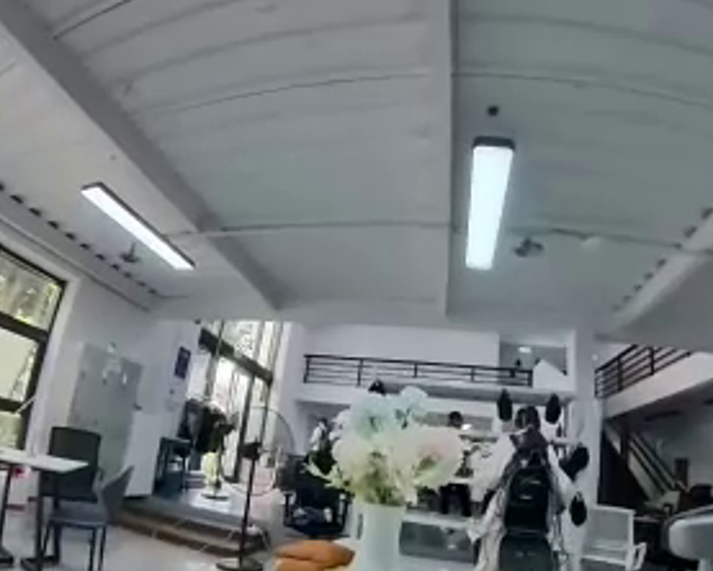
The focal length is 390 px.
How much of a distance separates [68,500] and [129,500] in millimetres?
1533

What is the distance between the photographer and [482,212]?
7.557ft

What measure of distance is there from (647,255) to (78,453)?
5.335m

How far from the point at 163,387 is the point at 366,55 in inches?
175.60

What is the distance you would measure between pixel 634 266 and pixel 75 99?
4207mm

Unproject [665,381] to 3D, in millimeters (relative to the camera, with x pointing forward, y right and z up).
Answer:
(4183, 4049, -1029)

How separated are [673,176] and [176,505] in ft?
17.839

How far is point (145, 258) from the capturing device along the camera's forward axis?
4084 millimetres

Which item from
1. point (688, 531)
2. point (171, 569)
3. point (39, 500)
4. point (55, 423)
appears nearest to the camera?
point (688, 531)

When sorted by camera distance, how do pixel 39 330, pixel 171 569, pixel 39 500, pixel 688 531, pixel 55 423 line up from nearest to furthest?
1. pixel 688 531
2. pixel 39 500
3. pixel 171 569
4. pixel 55 423
5. pixel 39 330

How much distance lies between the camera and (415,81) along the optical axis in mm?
2034

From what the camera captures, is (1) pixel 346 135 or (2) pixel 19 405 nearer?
(1) pixel 346 135

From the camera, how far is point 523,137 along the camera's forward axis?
222.3 cm

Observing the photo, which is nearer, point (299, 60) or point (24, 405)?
point (299, 60)

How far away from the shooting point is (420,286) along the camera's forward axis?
158.42 inches

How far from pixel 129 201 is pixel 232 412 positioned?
2740mm

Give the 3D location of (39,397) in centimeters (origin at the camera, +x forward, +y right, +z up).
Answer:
(343.7, -343.4, -99.2)

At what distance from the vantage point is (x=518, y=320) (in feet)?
13.092

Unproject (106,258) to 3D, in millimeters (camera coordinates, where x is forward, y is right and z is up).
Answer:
(4183, -2844, 435)

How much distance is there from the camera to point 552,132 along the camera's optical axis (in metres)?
2.146

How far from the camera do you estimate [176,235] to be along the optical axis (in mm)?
3656

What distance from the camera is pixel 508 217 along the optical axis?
2.877 meters

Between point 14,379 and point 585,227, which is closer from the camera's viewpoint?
point 585,227
